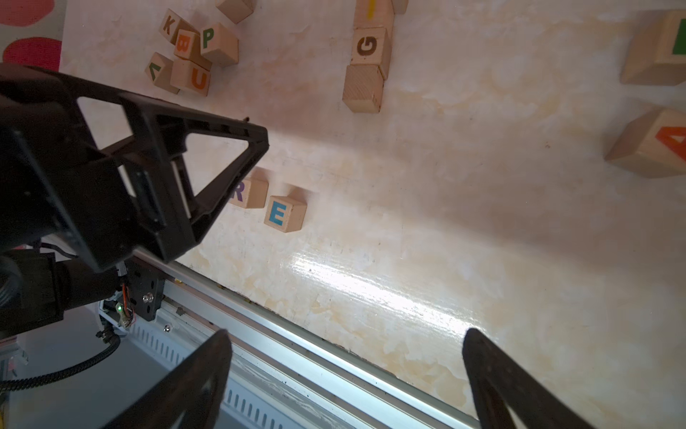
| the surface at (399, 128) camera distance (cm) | 23.2 |
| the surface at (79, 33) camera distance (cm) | 42.3 |
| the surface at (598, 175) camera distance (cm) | 18.1 |
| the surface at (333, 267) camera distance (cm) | 25.4 |
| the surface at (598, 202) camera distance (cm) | 18.1 |
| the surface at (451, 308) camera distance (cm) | 21.5 |
